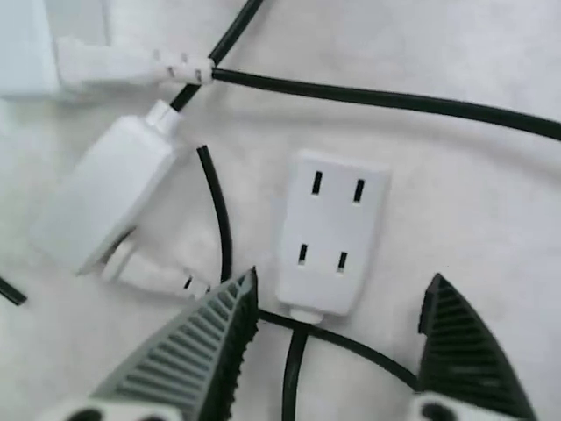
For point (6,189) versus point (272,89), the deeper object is point (6,189).
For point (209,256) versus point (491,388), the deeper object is point (209,256).
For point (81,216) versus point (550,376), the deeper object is point (550,376).
